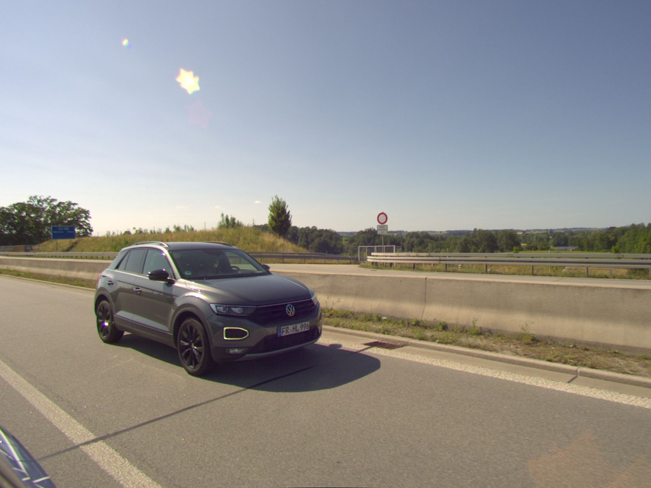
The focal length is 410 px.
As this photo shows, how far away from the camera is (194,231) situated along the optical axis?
6077cm

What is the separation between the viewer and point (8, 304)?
465 inches

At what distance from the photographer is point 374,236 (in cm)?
2566

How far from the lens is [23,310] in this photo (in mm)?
10513

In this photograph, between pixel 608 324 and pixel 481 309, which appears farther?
pixel 481 309

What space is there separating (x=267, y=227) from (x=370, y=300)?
126 feet

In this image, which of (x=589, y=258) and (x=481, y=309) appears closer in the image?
(x=481, y=309)

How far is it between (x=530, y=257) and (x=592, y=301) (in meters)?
12.8

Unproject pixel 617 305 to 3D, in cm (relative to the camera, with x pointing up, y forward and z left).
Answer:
(-79, 531, -386)

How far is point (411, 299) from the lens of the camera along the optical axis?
7372 millimetres

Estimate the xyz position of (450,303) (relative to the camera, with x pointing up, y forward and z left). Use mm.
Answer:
(-984, 6911, -2132)

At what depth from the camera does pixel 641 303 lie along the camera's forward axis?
5.21m

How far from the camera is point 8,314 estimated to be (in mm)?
9688

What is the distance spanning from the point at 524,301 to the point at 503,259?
497 inches

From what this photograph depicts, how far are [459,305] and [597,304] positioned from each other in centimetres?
194

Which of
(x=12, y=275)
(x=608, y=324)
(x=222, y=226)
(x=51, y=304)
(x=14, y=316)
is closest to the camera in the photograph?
(x=608, y=324)

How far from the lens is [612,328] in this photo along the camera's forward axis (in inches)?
210

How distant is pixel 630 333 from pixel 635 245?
4908 cm

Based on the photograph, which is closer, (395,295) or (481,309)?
(481,309)

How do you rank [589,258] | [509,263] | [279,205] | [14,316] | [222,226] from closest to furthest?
[14,316], [589,258], [509,263], [279,205], [222,226]

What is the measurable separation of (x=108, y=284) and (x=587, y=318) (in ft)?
24.5

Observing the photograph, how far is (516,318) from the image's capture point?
6.15 meters

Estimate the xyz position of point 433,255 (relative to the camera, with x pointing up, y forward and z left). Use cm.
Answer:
(-54, 2033, -546)
